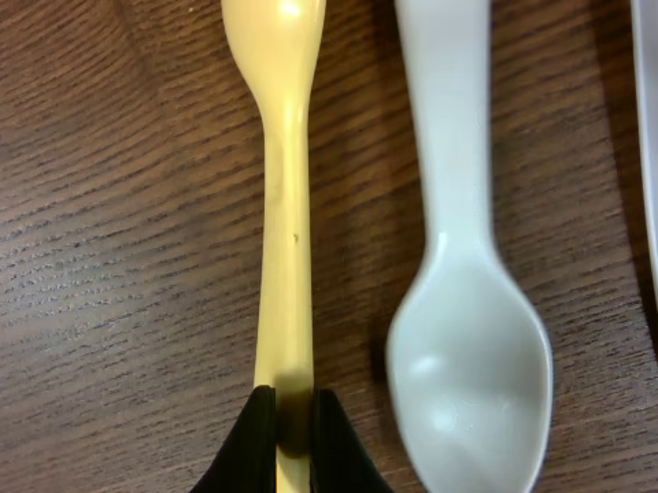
To help someone find the white spoon at pixel (469, 363), should I tell them to look right of the pale yellow spoon at pixel (272, 26) in the image? yes
Which way should I push the pale yellow spoon at pixel (272, 26) to get it farther from the white spoon at pixel (469, 363): right or left, from the camera's view? left
